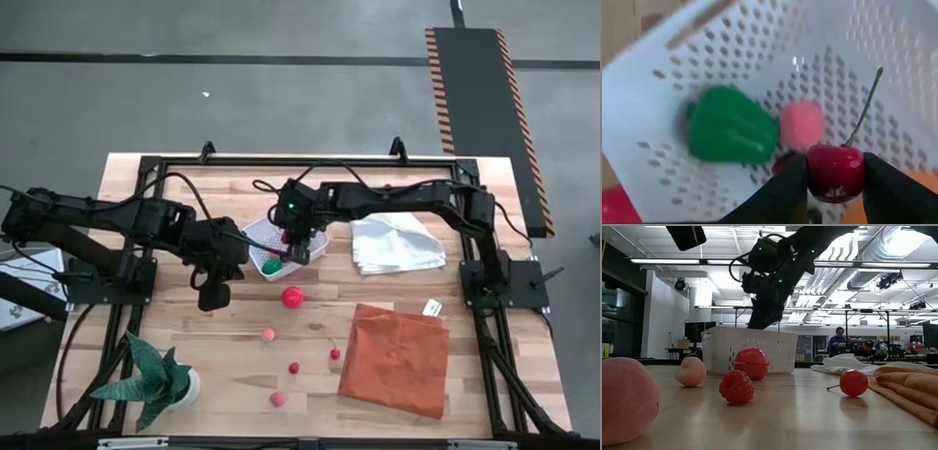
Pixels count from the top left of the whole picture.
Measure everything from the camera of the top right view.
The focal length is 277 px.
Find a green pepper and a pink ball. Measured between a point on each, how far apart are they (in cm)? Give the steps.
Green pepper: pixel (730, 126), depth: about 15.9 cm
Pink ball: pixel (804, 124), depth: about 17.1 cm
Offset across the image: about 4.2 cm
Depth offset = 17.1 - 15.9 = 1.2 cm
Distance = sqrt(offset across the image^2 + depth offset^2) = sqrt(4.2^2 + 1.2^2) = 4.4 cm
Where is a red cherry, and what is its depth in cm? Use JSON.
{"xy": [836, 171], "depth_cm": 9.4}
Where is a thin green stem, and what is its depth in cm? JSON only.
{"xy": [867, 105], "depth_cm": 19.1}
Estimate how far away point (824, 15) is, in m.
0.185
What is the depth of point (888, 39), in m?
0.160
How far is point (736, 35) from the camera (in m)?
0.154
